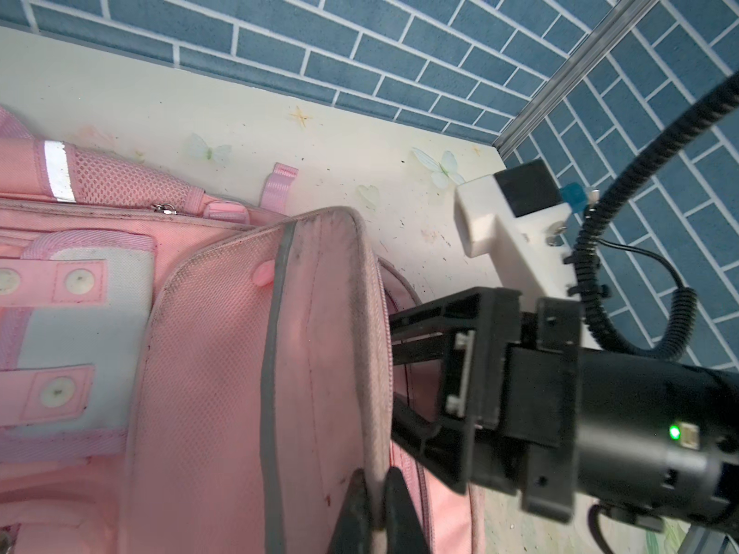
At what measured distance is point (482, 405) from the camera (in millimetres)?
105

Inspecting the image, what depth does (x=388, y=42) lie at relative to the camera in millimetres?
471

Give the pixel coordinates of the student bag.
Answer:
[211, 407]

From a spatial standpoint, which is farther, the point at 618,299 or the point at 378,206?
the point at 618,299

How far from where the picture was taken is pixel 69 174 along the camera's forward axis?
0.217 meters

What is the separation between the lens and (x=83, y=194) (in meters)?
0.220

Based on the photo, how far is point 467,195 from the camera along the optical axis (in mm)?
149

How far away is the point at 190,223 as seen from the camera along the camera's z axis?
0.802 ft

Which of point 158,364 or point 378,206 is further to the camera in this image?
point 378,206

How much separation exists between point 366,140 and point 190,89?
0.750 ft

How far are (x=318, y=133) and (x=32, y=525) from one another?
0.433 metres

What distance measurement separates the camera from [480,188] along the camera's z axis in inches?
5.90

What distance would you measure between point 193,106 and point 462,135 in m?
0.525

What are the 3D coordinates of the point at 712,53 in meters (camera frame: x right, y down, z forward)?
(0.511, -0.309, 0.481)

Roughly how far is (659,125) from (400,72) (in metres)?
0.441

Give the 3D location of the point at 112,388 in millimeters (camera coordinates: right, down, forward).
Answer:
(-160, 66, 192)

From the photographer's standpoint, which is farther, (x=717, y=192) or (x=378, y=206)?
(x=717, y=192)

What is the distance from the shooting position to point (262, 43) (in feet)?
1.379
